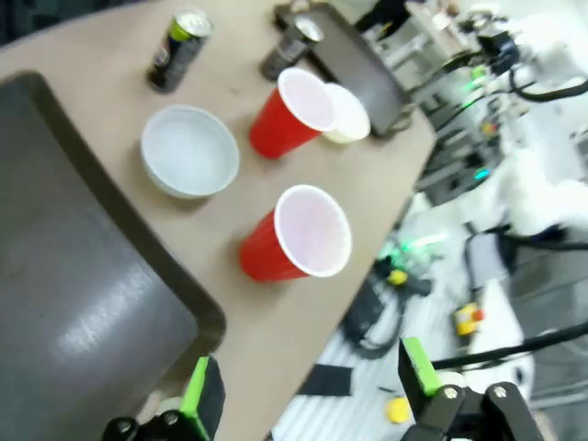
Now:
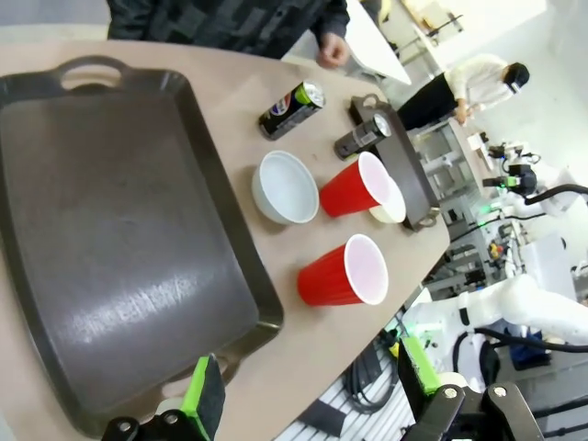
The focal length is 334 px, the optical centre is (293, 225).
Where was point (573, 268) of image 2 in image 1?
[573, 135]
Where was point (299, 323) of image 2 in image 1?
[254, 309]
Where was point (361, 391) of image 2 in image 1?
[363, 337]
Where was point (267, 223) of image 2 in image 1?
[182, 203]
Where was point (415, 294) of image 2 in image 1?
[406, 207]
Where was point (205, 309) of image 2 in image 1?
[127, 340]
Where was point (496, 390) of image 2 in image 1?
on the gripper
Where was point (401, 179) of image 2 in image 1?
[360, 82]
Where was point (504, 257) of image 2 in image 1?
[498, 135]
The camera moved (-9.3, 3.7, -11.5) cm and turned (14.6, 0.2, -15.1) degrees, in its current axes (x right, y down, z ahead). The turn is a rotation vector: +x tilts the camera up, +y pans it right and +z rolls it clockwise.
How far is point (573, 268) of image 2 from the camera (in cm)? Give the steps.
Match in image 1: (573, 135)
Lens distortion: too large to triangulate
Depth by eye ≈ 265.9 cm
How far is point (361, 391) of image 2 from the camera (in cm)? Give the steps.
Match in image 1: (363, 337)
Lens distortion: too large to triangulate
Depth by eye ≈ 69.1 cm
